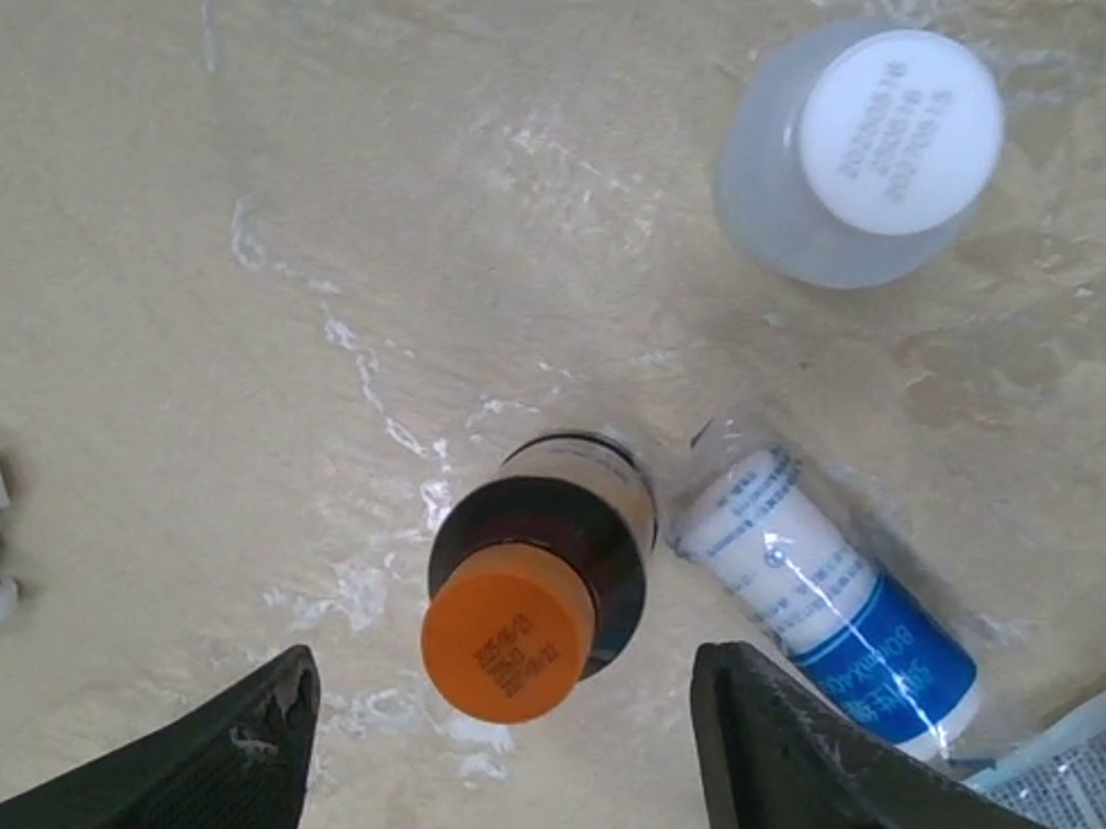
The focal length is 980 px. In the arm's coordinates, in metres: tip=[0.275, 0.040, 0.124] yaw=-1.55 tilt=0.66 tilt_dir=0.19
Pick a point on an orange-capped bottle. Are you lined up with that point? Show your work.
Orange-capped bottle: at (543, 541)
Spot straight below the gripper: (541, 631)
Gap right in the image ≈ -0.003 m
Gap up in the image ≈ 0.011 m
Image right, in the arm's axes = (cos(yaw), sin(yaw)) = (cos(-1.55), sin(-1.55)) = (0.021, -1.000)
Image up, in the arm's axes = (-sin(yaw), cos(yaw)) = (1.000, 0.021)
Move = gap right * image right + gap up * image up = -0.003 * (0.021, -1.000) + 0.011 * (1.000, 0.021) = (0.011, 0.003) m
Goal = tip + move = (0.275, 0.040) + (0.011, 0.003) = (0.286, 0.043) m
Distance to move = sqrt(0.011^2 + 0.003^2) = 0.011 m
Lined up (within 0.02 m)? 0.011 < 0.02, so yes
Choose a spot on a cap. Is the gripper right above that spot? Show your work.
Cap: at (898, 139)
Spot straight below the gripper: (541, 631)
Gap right in the image ≈ 0.053 m
Gap up in the image ≈ 0.077 m
Image right, in the arm's axes = (cos(yaw), sin(yaw)) = (cos(-1.55), sin(-1.55)) = (0.021, -1.000)
Image up, in the arm's axes = (-sin(yaw), cos(yaw)) = (1.000, 0.021)
Move = gap right * image right + gap up * image up = 0.053 * (0.021, -1.000) + 0.077 * (1.000, 0.021) = (0.078, -0.051) m
Goal = tip + move = (0.275, 0.040) + (0.078, -0.051) = (0.353, -0.011) m
Distance to move = sqrt(0.078^2 + (-0.051)^2) = 0.093 m
Lined up (within 0.02 m)? 0.093 >= 0.02, so no
